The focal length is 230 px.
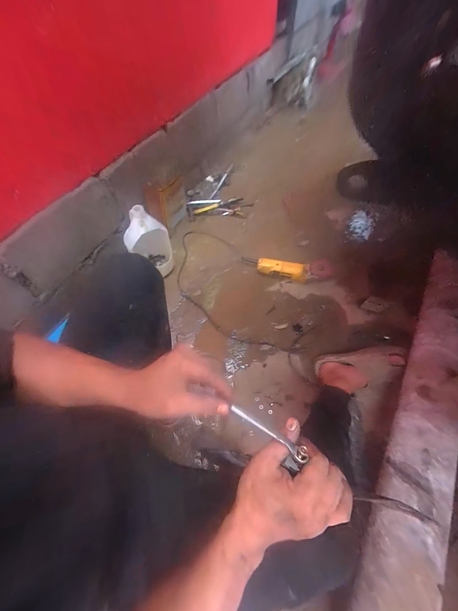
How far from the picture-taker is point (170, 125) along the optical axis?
1013mm

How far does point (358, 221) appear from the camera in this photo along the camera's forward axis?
107.9cm

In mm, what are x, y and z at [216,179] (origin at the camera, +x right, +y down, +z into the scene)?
(-68, -694, 1259)

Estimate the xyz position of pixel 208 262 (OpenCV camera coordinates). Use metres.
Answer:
(-0.091, -0.193, 1.018)

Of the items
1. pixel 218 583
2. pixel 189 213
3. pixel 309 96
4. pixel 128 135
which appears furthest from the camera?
pixel 309 96

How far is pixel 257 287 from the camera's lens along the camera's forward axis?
0.952 meters

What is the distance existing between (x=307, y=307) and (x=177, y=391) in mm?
741

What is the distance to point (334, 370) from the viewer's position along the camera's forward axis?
706 mm

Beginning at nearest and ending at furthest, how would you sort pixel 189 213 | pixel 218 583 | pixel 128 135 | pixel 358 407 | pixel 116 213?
1. pixel 218 583
2. pixel 358 407
3. pixel 128 135
4. pixel 116 213
5. pixel 189 213

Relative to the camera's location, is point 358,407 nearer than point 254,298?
Yes

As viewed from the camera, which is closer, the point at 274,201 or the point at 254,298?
the point at 254,298

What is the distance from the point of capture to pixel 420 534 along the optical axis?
1.310 feet

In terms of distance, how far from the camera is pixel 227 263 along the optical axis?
1007 mm

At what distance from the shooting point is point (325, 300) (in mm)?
900

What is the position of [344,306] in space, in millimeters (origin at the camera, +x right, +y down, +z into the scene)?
(449, 6, 892)

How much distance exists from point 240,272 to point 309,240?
397mm

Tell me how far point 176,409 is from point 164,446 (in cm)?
34.3

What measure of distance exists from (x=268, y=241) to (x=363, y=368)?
66.8cm

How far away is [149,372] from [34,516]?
275mm

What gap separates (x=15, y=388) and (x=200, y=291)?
0.685 m

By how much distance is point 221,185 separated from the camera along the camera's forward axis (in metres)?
1.223

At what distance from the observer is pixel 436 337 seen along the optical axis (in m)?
0.594

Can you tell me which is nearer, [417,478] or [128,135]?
[417,478]
